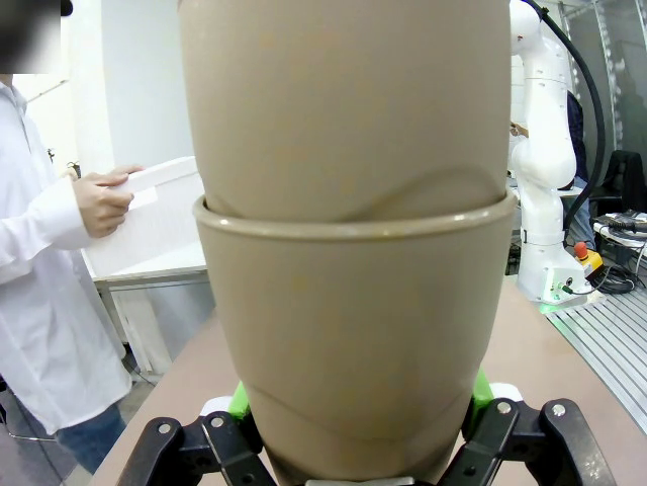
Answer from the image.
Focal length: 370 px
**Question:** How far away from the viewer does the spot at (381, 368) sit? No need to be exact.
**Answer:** 7 cm.

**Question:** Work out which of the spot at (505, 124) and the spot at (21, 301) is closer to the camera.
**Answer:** The spot at (505, 124).

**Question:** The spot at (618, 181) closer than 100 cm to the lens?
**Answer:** No.

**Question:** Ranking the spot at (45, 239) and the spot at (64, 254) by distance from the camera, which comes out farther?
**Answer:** The spot at (64, 254).

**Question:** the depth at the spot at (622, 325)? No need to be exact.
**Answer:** 62 cm.

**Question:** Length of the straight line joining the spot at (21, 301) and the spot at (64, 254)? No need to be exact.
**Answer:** 12 cm.

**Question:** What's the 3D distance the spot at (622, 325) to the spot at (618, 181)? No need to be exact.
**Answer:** 247 cm.

